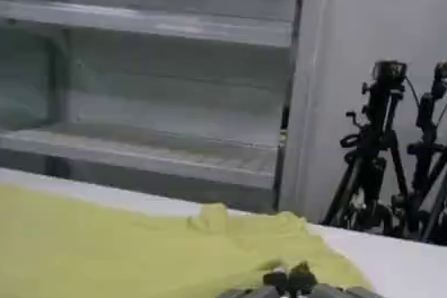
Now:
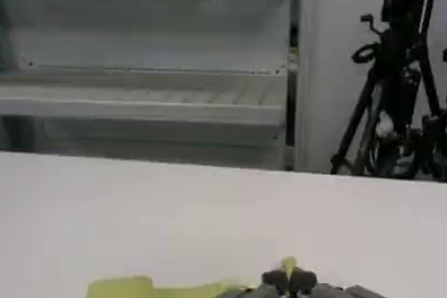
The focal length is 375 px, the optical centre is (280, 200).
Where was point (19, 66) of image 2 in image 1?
[70, 120]
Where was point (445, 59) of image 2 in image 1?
[409, 152]
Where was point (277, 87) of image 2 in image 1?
[275, 159]
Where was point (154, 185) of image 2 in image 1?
[165, 210]
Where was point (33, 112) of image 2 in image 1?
[76, 156]
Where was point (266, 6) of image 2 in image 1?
[275, 95]
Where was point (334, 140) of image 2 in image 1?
[323, 210]
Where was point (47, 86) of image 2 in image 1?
[90, 138]
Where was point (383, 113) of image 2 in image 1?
[360, 188]
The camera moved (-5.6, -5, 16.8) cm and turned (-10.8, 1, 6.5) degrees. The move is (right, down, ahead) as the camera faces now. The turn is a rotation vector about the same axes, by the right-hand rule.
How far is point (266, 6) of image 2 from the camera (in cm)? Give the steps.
Same point in image 1: (275, 95)
Lens distortion: small
Corrected for the turn = (275, 95) rotated by (10.8, -1, -6.5) degrees = (251, 15)
Shift in x = 251 − 266 = -15 px
Pixels from centre = 251 − 280 = -29 px
Depth = (focal length × move right − pixels from centre × move ahead) ÷ shift = (375 × (-5.6) − (-29) × 16.8) ÷ (-15) = (-2100 − (-487.2)) ÷ (-15) = -1612.8 ÷ (-15) = 107.5 cm
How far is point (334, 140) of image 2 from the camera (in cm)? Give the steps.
Same point in image 1: (323, 210)
Lens distortion: small
Corrected for the turn = (323, 210) rotated by (10.8, -1, -6.5) degrees = (314, 134)
Shift in x = 314 − 334 = -20 px
Pixels from centre = 314 − 280 = 34 px
Depth = (focal length × move right − pixels from centre × move ahead) ÷ shift = (375 × (-5.6) − 34 × 16.8) ÷ (-20) = (-2100 − 571.2) ÷ (-20) = -2671.2 ÷ (-20) = 133.6 cm
